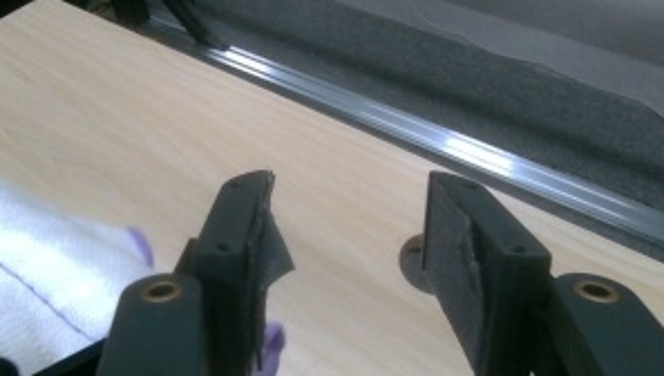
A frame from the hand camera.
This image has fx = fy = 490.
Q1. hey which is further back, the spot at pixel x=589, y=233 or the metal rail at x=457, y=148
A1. the metal rail at x=457, y=148

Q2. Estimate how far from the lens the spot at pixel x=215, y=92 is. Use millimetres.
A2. 458 millimetres

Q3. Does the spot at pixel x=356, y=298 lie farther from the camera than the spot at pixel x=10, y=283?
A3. yes

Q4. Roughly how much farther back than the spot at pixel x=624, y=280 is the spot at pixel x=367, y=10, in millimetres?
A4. 1282 millimetres

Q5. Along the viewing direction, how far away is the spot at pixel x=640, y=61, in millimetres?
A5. 1474 millimetres

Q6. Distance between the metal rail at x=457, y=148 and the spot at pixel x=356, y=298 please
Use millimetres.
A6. 966 millimetres

